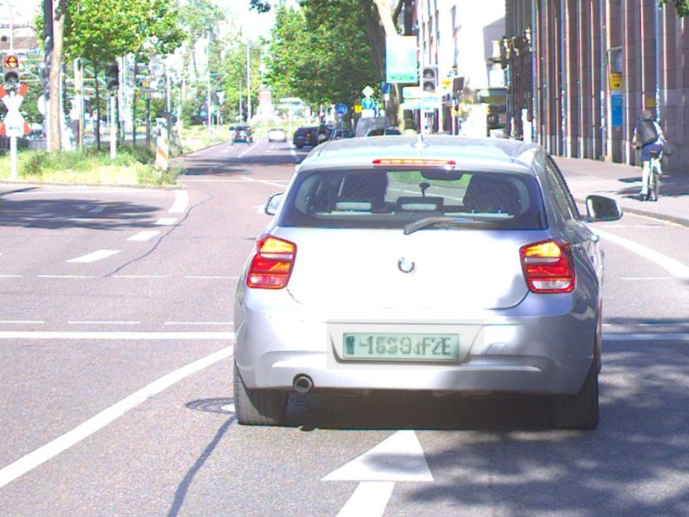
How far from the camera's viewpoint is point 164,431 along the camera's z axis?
42.5ft

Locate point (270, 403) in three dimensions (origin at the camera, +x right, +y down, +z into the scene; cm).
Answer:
(-35, 69, 1278)

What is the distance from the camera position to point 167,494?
36.2 feet

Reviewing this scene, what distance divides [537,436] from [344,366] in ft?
3.94

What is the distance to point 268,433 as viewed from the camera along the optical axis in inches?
507

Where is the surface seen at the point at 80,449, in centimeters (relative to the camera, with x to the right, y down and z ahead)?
(-123, 88, 1239)

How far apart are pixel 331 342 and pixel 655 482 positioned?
167 centimetres

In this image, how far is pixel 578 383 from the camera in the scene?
12.2 metres

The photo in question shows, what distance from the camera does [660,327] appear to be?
19.6 metres

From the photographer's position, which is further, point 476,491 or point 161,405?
point 161,405

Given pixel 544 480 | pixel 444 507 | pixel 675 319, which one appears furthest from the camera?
pixel 675 319

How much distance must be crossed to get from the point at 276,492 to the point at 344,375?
1233 millimetres

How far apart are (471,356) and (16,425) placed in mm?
2524

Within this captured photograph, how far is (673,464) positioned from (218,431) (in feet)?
7.81

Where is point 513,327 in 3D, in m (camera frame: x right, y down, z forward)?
(0.77, 0.31, 12.06)

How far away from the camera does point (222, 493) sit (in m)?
11.0

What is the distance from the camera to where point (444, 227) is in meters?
12.2

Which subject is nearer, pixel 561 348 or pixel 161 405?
pixel 561 348

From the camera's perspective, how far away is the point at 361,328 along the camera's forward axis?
12.2 m

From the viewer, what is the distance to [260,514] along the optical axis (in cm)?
1055

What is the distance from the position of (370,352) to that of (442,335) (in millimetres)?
423

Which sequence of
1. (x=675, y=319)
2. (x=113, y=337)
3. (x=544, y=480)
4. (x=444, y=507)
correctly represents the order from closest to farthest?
(x=444, y=507), (x=544, y=480), (x=113, y=337), (x=675, y=319)
